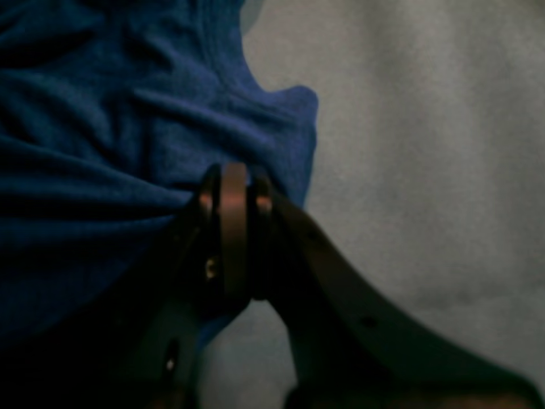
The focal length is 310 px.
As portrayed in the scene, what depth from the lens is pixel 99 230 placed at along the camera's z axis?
13.6 centimetres

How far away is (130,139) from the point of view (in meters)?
0.146

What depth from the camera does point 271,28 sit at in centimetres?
17.0

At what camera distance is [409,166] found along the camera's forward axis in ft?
0.525

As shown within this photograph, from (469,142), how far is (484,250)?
5.2 centimetres

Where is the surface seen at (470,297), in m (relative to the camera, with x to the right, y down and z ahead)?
(0.090, 0.043, 0.151)

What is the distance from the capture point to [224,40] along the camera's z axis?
15.8 centimetres

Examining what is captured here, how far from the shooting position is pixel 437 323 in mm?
149

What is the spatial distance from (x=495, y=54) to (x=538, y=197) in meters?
0.076

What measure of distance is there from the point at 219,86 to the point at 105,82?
6.1 cm

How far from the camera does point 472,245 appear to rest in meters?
0.155

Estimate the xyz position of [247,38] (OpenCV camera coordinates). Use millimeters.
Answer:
(-14, -90, 168)

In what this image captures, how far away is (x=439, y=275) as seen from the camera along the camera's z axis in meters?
0.152

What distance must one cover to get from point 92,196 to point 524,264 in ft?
0.663

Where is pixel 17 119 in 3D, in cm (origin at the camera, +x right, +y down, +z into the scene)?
(-12.9, -4.3, 14.6)

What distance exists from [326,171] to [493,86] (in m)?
0.096

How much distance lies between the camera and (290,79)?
16.6 centimetres

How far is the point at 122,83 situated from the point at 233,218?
10.9cm
